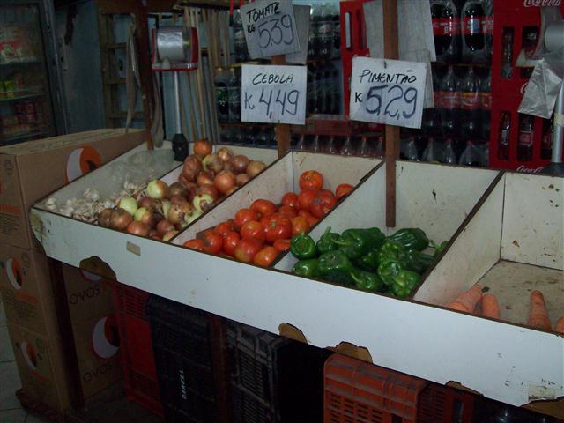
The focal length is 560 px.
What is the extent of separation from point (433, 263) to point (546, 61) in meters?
0.78

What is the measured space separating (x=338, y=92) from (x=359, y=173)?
10.5 ft

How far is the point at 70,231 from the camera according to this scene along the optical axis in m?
2.19

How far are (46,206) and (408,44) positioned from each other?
1.62 metres

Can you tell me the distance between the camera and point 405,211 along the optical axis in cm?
209

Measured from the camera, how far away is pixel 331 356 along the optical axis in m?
1.61

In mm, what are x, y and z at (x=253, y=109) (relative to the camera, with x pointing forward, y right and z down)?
(2195, -113, -402)

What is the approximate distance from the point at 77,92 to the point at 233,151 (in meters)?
4.90

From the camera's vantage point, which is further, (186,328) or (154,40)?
(154,40)

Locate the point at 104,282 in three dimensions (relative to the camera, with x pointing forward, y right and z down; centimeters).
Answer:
(274, -88, 35)

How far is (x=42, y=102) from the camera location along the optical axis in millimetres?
5609

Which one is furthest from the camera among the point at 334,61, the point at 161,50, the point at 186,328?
the point at 334,61

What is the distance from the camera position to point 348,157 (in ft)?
7.55

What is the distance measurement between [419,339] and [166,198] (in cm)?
152

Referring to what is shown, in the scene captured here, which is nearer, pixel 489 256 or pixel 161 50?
pixel 489 256

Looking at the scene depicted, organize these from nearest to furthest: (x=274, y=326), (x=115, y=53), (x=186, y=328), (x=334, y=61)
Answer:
(x=274, y=326), (x=186, y=328), (x=334, y=61), (x=115, y=53)

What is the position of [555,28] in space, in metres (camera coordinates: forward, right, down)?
(1.68, 0.83, -0.55)

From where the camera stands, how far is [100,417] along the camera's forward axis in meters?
2.61

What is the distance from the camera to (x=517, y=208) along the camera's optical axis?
1.80m

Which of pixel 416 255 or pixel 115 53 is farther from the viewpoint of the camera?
pixel 115 53

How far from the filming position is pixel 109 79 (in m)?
6.70

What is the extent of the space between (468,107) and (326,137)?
1057 mm

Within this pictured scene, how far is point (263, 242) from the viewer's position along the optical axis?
1979 millimetres
